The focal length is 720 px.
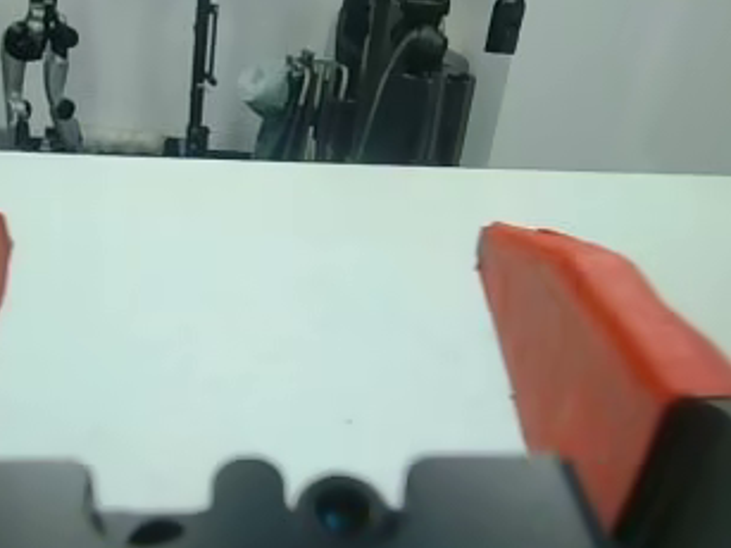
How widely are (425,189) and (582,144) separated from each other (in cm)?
328.9

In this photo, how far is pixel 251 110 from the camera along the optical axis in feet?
13.306

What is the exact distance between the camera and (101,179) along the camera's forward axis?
60.7 centimetres

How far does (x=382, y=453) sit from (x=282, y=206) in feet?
1.208

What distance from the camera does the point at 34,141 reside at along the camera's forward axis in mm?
3373

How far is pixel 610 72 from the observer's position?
3.737m

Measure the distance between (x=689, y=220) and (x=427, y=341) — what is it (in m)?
0.500

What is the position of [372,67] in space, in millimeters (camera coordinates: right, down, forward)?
(23, -877, 3138)

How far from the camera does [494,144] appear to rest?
3706 millimetres

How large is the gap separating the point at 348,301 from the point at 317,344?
6.5 centimetres

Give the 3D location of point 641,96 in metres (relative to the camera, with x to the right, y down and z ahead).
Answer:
(1.334, -0.867, 3.822)

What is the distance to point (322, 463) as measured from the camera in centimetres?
24.8

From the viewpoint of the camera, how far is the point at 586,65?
3.696 meters

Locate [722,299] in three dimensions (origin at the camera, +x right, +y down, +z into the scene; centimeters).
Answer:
(23.1, 1.7, 51.2)

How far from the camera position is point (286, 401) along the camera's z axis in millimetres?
285

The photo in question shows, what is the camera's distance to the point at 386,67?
3103 millimetres
